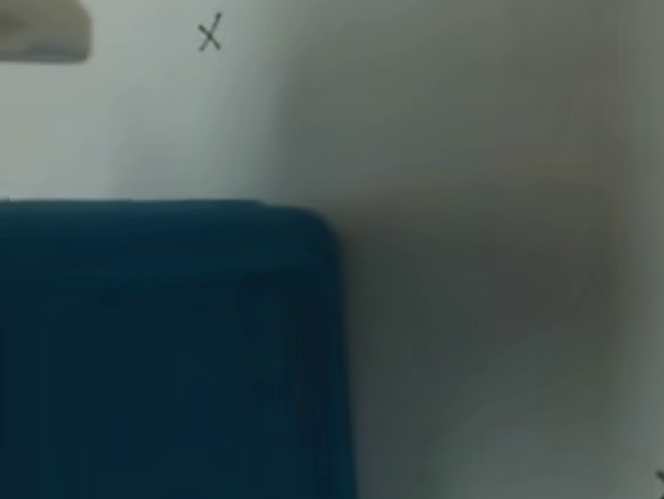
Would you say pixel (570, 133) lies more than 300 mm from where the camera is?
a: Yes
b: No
b: No
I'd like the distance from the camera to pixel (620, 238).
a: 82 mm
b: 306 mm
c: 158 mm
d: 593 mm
c: 158 mm
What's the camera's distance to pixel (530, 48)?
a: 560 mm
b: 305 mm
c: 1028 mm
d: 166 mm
d: 166 mm
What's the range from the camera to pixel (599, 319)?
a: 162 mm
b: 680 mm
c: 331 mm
a: 162 mm
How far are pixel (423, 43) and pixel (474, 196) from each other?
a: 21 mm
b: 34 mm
b: 34 mm
